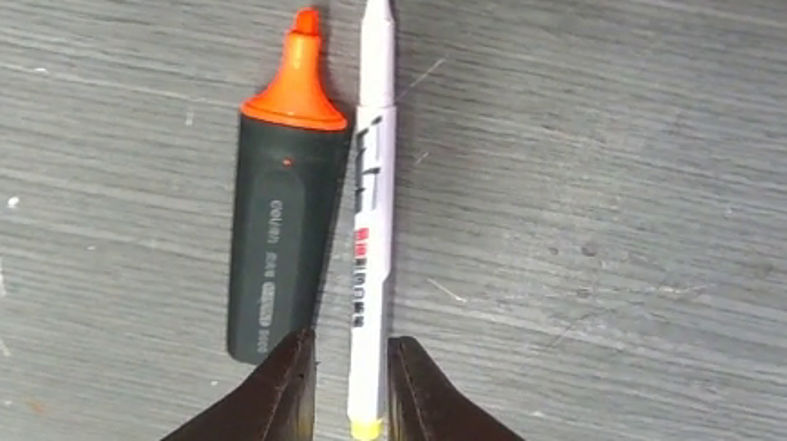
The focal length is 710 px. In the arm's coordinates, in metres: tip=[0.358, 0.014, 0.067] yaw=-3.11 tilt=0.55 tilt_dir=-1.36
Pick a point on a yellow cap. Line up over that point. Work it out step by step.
Yellow cap: pixel (366, 432)
Spot straight below the gripper: (371, 274)
Offset right in the picture ~ -0.002 m
Offset up in the picture ~ -0.052 m
Picture right, in the arm's axes = (cos(yaw), sin(yaw)) = (cos(-3.11), sin(-3.11)) = (-1.000, -0.032)
Picture up, in the arm's axes = (-sin(yaw), cos(yaw)) = (0.032, -1.000)
Move = offset right * picture right + offset up * picture up = -0.002 * (-1.000, -0.032) + (-0.052) * (0.032, -1.000) = (0.000, 0.052) m
New position = tip + move = (0.358, 0.014) + (0.000, 0.052) = (0.358, 0.066) m
Distance to move = sqrt(0.000**2 + 0.052**2) = 0.052 m
Lined up before moving (within 0.02 m)? 0.052 >= 0.02, so no
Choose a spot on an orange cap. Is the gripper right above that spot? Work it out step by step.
Orange cap: pixel (293, 102)
Spot straight below the gripper: (371, 274)
Offset right in the picture ~ -0.019 m
Offset up in the picture ~ 0.048 m
Picture right, in the arm's axes = (cos(yaw), sin(yaw)) = (cos(-3.11), sin(-3.11)) = (-1.000, -0.032)
Picture up, in the arm's axes = (-sin(yaw), cos(yaw)) = (0.032, -1.000)
Move = offset right * picture right + offset up * picture up = -0.019 * (-1.000, -0.032) + 0.048 * (0.032, -1.000) = (0.021, -0.047) m
New position = tip + move = (0.358, 0.014) + (0.021, -0.047) = (0.379, -0.033) m
Distance to move = sqrt(0.021**2 + (-0.047)**2) = 0.051 m
Lined up (within 0.02 m)? 0.051 >= 0.02, so no
